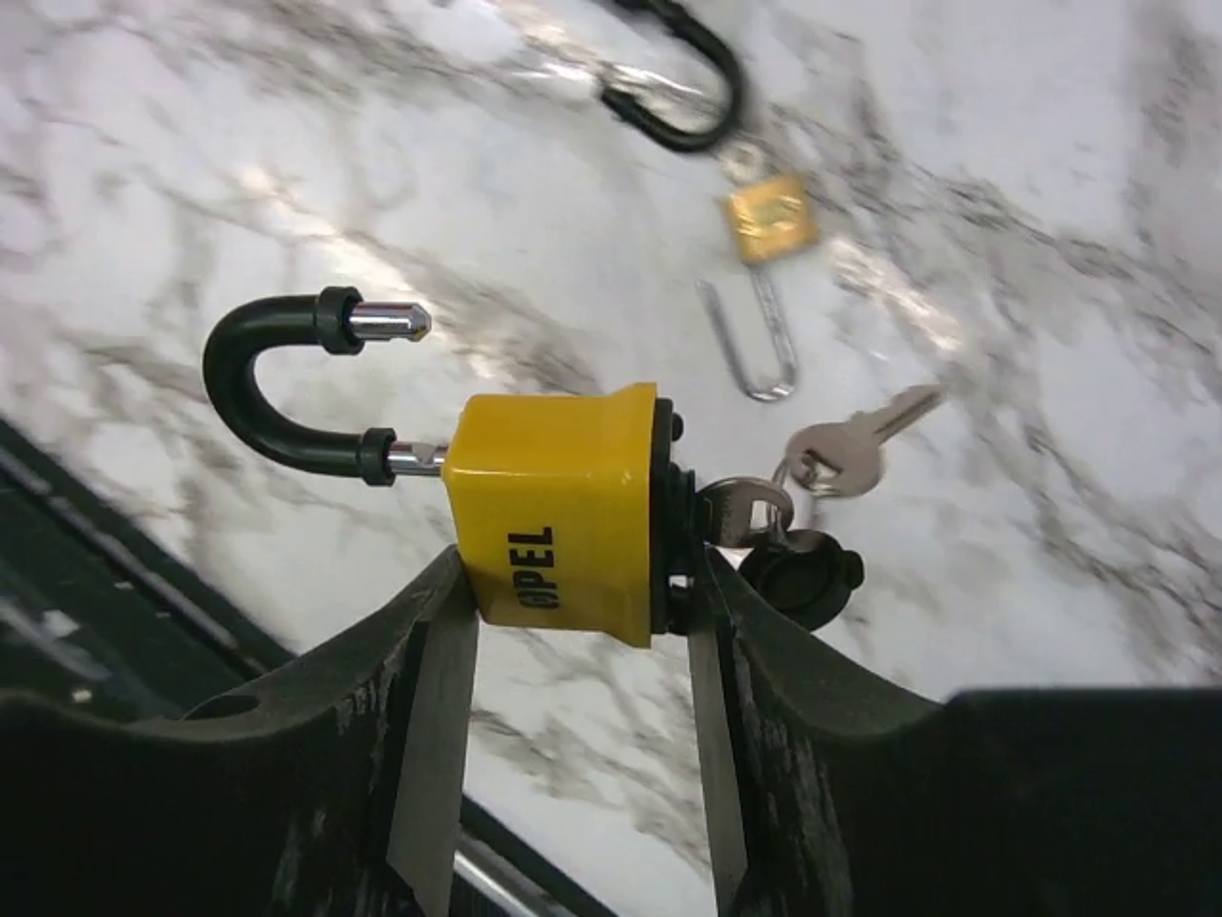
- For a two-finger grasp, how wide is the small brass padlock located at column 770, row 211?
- approximately 0.028 metres
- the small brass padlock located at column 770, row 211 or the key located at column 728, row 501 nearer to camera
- the key
